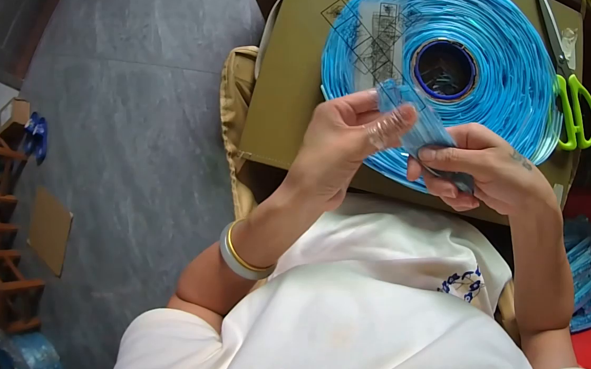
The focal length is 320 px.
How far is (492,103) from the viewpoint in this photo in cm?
31.6

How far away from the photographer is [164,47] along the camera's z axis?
114.6cm

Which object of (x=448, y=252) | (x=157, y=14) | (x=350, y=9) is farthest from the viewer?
(x=157, y=14)

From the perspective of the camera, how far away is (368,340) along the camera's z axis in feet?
0.65

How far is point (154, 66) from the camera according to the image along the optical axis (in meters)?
1.14

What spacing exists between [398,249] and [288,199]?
164mm

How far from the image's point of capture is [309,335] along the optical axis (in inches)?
8.03

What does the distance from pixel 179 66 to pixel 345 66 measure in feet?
3.14

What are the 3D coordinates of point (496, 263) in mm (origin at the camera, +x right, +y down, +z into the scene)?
(249, 104, 341)

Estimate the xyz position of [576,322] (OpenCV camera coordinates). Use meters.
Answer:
(0.531, 0.286, 0.408)

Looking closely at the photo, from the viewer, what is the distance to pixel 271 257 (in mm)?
286

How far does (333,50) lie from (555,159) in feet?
1.09

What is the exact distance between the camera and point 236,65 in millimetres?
426

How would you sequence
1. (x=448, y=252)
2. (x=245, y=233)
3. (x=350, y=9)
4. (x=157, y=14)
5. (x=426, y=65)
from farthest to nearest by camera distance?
(x=157, y=14) → (x=426, y=65) → (x=448, y=252) → (x=245, y=233) → (x=350, y=9)

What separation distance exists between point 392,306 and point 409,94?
0.16 metres

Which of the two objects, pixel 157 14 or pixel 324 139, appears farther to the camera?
pixel 157 14

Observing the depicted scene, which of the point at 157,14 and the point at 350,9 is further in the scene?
the point at 157,14

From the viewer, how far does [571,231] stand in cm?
46.7

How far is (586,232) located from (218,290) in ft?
2.26

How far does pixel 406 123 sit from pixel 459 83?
207 millimetres

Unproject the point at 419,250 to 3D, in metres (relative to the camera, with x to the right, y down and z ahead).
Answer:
(0.136, 0.076, 0.338)

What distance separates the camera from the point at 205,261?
0.994ft
